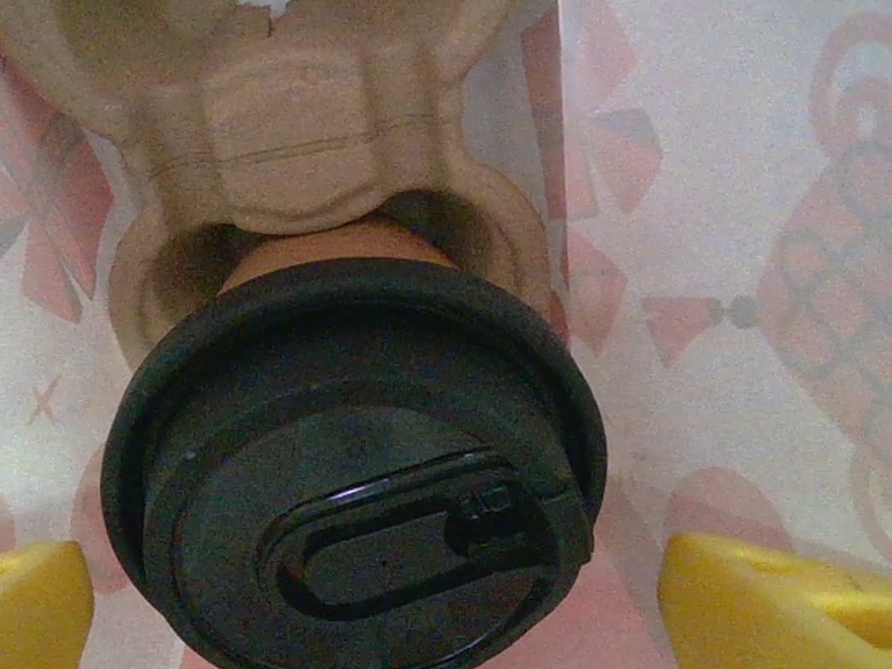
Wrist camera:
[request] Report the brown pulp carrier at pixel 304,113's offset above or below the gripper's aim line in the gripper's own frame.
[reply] up 2.3 in
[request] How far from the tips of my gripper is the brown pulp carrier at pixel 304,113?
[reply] 2.9 in
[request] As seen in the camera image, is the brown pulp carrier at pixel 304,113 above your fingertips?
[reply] yes
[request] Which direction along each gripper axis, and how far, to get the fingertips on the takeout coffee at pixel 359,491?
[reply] left 0.1 in, up 0.7 in, back 0.2 in
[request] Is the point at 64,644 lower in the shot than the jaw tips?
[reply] yes
